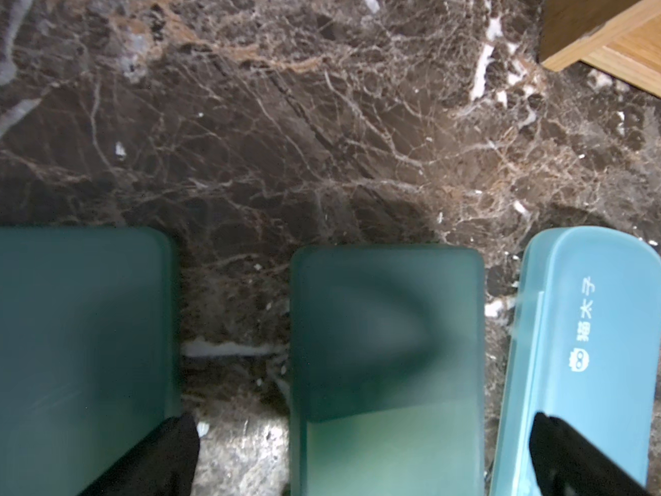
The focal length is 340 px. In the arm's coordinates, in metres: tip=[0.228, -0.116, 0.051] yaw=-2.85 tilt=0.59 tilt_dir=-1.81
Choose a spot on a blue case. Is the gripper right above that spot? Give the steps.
Blue case: at (582, 372)
Where the gripper would land: (354, 411)
Gap right in the image ≈ 0.103 m
Gap up in the image ≈ -0.001 m
Image right, in the arm's axes = (cos(yaw), sin(yaw)) = (cos(-2.85), sin(-2.85)) = (-0.958, -0.287)
Image up, in the arm's axes = (-sin(yaw), cos(yaw)) = (0.287, -0.958)
Move = gap right × image right + gap up × image up = 0.103 × (-0.958, -0.287) + (-0.001) × (0.287, -0.958) = (-0.099, -0.029) m
Target = tip + move = (0.228, -0.116) + (-0.099, -0.029) = (0.129, -0.145) m
Distance to move = √((-0.099)² + (-0.029)²) = 0.103 m
Lined up (within 0.02 m)? 0.103 ≥ 0.02, so no
